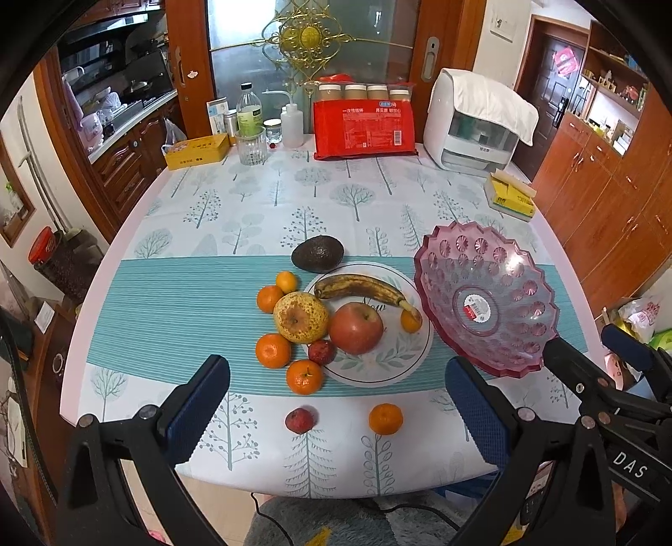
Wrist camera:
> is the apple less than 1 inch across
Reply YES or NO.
NO
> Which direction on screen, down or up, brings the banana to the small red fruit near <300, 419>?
down
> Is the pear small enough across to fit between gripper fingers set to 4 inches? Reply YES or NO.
YES
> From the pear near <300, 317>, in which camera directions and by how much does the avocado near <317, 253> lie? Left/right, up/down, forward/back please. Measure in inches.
right: 0.7 inches, up: 3.4 inches, forward: 2.6 inches
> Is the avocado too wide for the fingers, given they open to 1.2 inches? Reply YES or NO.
YES
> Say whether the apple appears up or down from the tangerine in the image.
up
